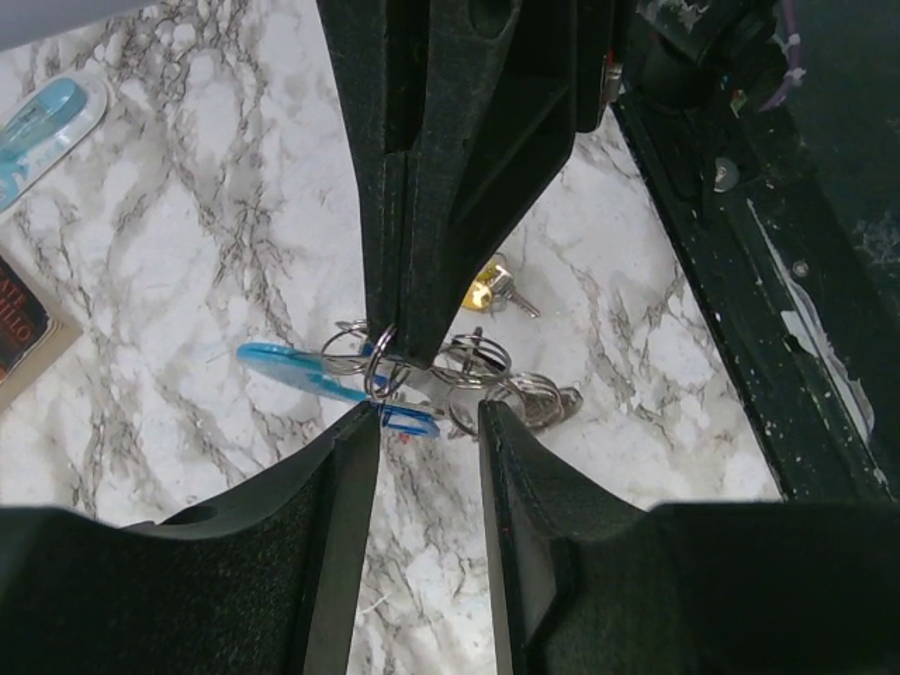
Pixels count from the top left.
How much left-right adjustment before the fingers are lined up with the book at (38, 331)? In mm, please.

left: 318mm

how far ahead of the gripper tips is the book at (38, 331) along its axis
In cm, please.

20.4cm

